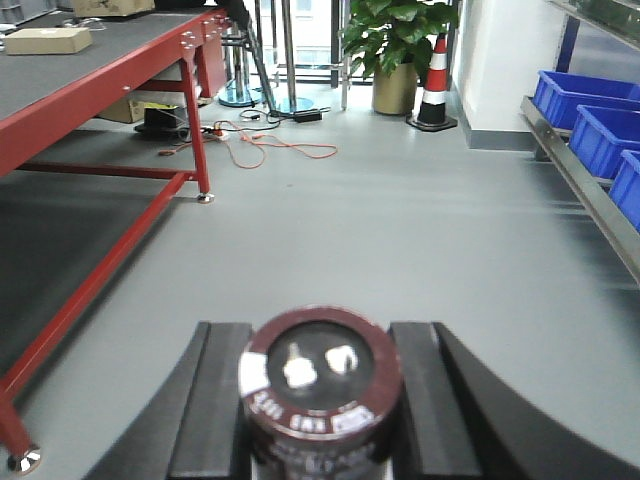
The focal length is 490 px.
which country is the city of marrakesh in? morocco
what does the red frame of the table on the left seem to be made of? painted metal
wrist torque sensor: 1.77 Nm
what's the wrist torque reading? 1.77 Nm
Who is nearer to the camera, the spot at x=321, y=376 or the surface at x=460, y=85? The spot at x=321, y=376
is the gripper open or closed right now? it looks closed around a dark bottle-like object with a round cap.
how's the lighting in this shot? bright and fairly even
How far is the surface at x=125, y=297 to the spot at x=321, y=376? Approximately 180 centimeters
